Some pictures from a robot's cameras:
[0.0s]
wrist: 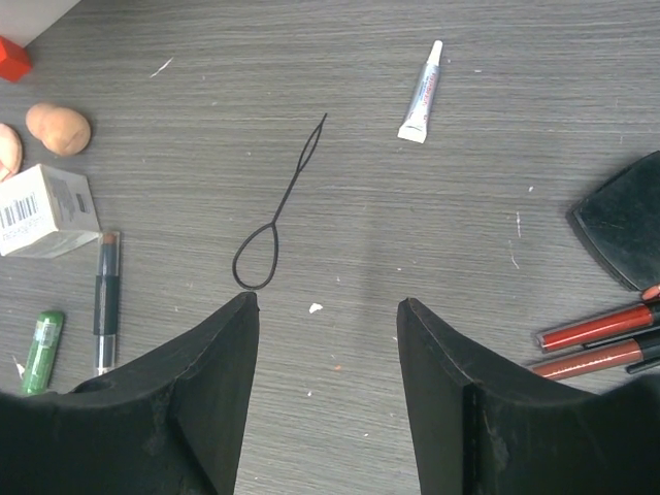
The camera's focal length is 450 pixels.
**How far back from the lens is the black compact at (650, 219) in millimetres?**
260

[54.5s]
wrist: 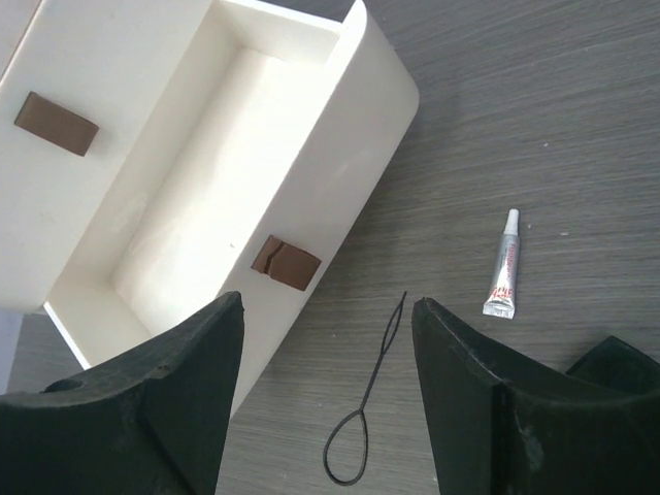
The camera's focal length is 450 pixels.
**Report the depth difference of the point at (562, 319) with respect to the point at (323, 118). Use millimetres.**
48

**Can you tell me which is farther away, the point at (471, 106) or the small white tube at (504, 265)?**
point at (471, 106)

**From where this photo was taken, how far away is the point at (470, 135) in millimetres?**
330

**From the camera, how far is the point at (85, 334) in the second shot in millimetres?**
290

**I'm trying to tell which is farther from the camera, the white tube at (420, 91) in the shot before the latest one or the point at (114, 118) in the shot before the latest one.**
point at (114, 118) in the shot before the latest one

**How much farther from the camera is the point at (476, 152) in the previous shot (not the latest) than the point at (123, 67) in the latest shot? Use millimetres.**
44

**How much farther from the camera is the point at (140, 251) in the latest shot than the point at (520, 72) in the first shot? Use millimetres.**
46

